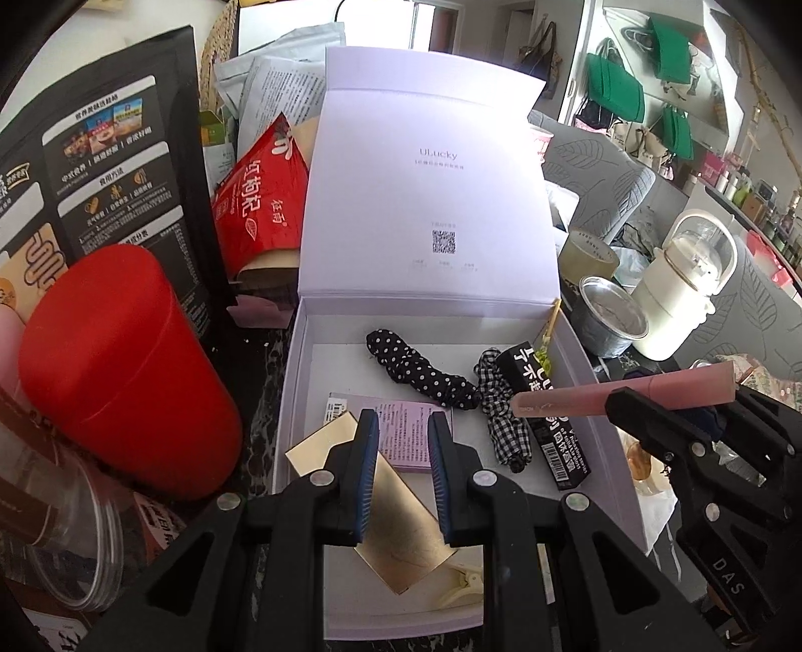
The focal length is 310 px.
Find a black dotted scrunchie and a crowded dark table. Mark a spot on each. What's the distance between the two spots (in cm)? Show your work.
Black dotted scrunchie: pixel (421, 371), depth ≈ 22.9 cm
Crowded dark table: pixel (261, 371), depth ≈ 24.4 cm
Difference across the image ≈ 13.5 cm
Depth difference = 24.4 - 22.9 = 1.5 cm
Straight-line distance = sqrt(difference across the image^2 + depth difference^2) = sqrt(13.5^2 + 1.5^2) = 13.6 cm
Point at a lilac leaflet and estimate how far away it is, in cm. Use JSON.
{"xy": [401, 427], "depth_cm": 20.6}
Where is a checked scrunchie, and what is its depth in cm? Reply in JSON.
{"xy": [502, 417], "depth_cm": 21.3}
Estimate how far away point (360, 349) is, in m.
0.26
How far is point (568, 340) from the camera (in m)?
0.24
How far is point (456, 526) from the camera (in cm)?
6.5
